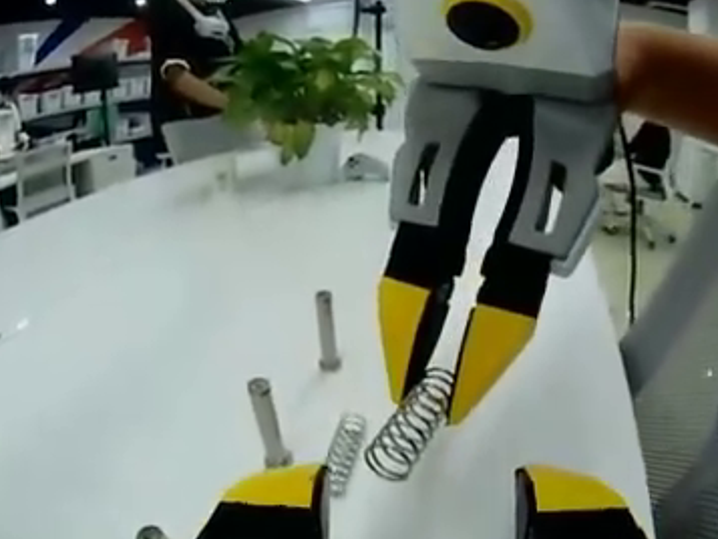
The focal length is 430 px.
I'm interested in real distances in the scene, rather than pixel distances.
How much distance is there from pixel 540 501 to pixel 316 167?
83.2 cm

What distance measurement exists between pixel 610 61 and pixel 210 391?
29.8cm

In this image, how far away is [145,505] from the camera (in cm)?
18.6

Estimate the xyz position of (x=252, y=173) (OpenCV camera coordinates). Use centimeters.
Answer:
(-27.0, -23.3, 101.8)

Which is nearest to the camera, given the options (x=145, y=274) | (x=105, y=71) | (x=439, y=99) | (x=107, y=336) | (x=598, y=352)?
(x=439, y=99)

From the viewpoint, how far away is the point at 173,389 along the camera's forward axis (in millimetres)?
283

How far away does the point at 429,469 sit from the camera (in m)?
0.211

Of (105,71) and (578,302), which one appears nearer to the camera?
(578,302)

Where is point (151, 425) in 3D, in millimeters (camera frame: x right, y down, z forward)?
(-142, 101, 247)

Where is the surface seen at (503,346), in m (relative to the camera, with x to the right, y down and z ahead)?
(0.048, 0.026, 0.135)

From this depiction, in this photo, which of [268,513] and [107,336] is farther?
[107,336]

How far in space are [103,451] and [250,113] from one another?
670 mm

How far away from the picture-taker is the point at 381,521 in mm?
182

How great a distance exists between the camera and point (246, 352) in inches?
12.73

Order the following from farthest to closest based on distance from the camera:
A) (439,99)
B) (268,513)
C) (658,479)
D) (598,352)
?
(598,352) → (658,479) → (439,99) → (268,513)

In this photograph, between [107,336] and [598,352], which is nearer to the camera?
[598,352]

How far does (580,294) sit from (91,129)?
413.2 centimetres

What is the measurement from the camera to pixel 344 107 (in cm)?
78.5

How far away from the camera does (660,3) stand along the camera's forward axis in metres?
3.311

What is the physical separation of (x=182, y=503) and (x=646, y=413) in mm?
311

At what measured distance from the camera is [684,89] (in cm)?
18.4

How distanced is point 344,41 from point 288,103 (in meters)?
0.166

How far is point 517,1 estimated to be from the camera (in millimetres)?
97
